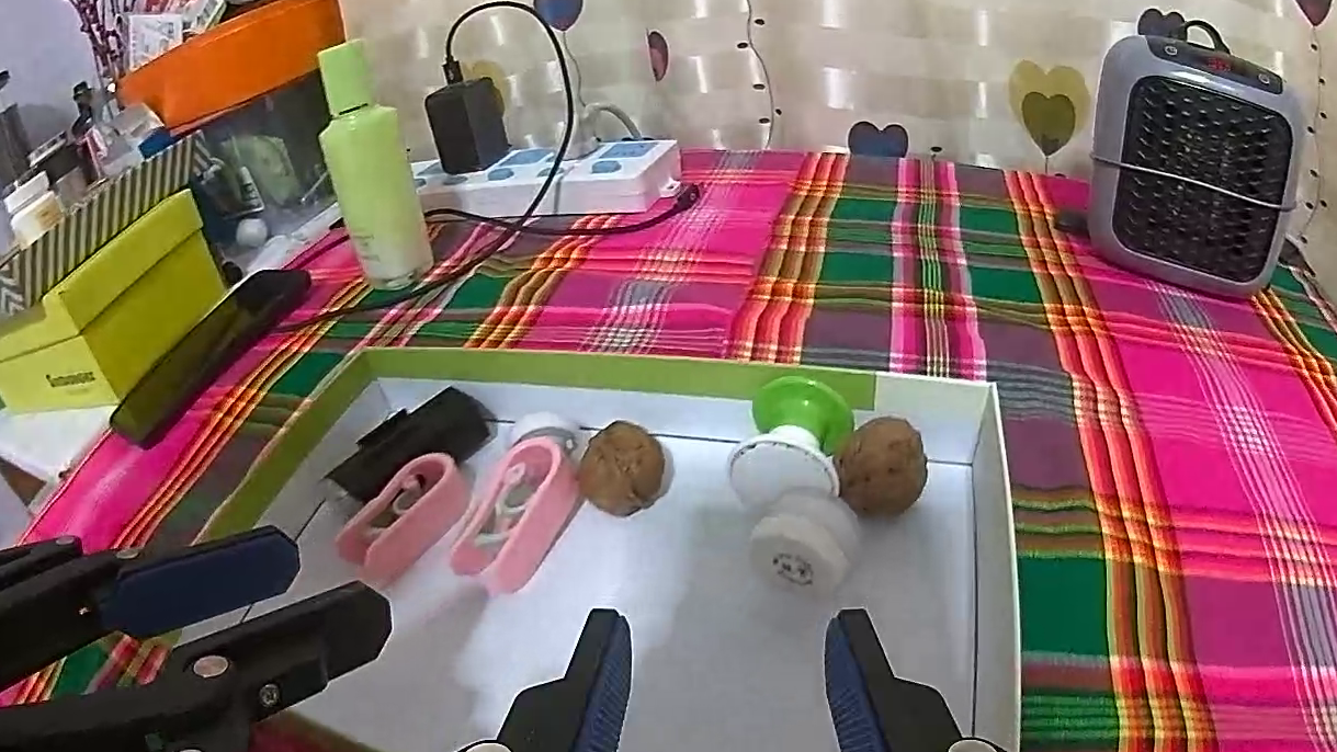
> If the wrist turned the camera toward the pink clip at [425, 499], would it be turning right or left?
left
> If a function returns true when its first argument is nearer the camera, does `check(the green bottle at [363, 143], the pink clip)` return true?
no
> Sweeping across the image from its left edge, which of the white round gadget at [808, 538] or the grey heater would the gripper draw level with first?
the white round gadget
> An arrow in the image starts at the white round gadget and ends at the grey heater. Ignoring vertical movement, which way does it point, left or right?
right
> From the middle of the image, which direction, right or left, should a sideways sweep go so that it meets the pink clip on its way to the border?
left
